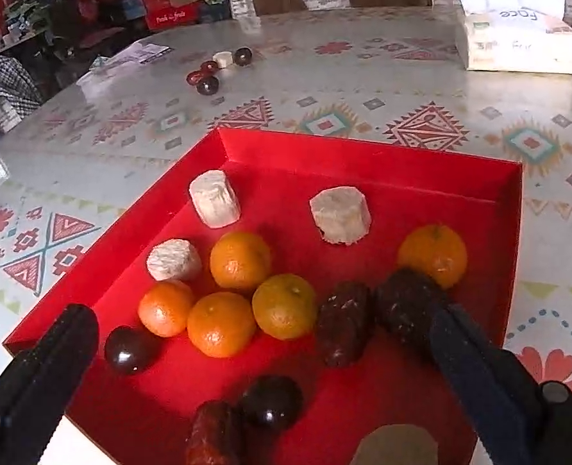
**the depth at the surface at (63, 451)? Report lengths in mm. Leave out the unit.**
168

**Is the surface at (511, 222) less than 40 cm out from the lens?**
yes

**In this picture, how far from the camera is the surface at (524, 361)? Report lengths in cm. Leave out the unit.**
16.1

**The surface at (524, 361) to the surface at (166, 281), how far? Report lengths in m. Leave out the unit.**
0.191

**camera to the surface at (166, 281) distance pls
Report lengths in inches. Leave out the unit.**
8.2

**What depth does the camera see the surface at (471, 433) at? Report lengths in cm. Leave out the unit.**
14.3

